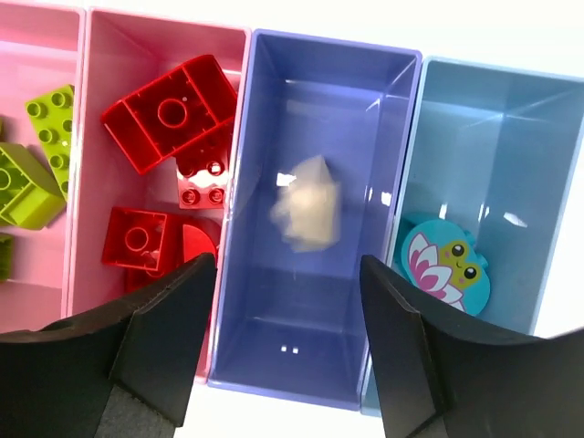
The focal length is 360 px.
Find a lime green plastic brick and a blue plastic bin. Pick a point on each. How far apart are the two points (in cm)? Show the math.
Lime green plastic brick: at (31, 200), depth ≈ 21.6 cm
Blue plastic bin: at (333, 99), depth ≈ 22.2 cm
Difference in the image plane ≈ 19.5 cm
Depth difference = 22.2 - 21.6 = 0.6 cm
Distance = √(difference in the image plane² + depth difference²) = √(19.5² + 0.6²) = 19.5 cm
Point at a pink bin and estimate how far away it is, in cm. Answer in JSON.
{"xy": [130, 49], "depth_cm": 18.6}
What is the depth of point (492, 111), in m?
0.216
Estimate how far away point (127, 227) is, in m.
0.198
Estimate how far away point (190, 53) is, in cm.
19.7
